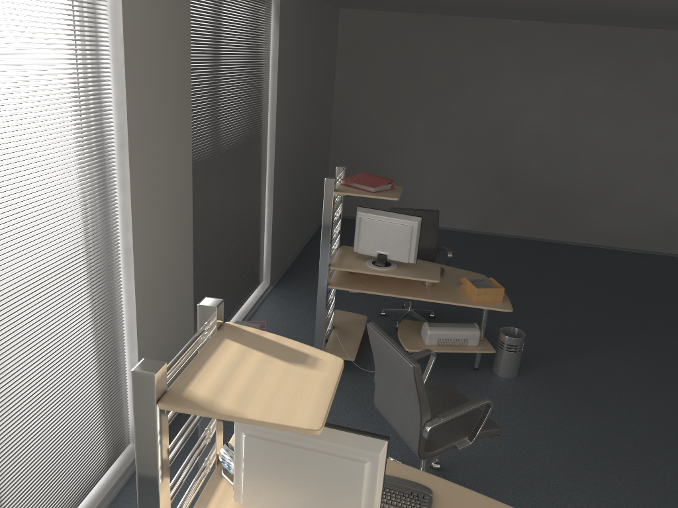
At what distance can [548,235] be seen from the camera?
864 cm

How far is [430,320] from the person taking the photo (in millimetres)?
5773

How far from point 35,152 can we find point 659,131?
7971mm

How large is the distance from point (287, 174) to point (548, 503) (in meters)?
4.13

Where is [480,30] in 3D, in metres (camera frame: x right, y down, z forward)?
(1.91, -3.03, 7.94)

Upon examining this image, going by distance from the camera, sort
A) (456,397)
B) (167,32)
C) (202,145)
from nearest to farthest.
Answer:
(167,32) < (456,397) < (202,145)

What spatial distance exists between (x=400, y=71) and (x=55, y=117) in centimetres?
645

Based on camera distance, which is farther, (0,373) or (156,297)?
(156,297)

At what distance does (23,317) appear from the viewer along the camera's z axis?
97.2 inches

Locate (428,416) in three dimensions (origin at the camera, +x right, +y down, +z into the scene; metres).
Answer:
(0.45, 0.82, 2.97)

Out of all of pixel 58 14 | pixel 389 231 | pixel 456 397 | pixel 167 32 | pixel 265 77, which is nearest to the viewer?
pixel 58 14

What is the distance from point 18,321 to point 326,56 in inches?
238

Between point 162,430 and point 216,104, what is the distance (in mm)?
3075

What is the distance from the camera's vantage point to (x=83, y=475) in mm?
3085

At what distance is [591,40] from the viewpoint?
305 inches

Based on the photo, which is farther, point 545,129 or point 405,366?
point 545,129

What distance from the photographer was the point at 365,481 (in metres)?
1.85

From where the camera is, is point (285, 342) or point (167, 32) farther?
point (167, 32)

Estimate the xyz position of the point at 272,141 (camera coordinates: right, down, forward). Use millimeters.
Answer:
(-650, -1096, 5735)

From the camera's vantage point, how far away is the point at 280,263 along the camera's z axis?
6.57 m

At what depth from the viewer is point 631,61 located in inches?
305

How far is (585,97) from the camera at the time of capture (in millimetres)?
7974

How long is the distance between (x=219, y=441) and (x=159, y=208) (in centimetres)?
164
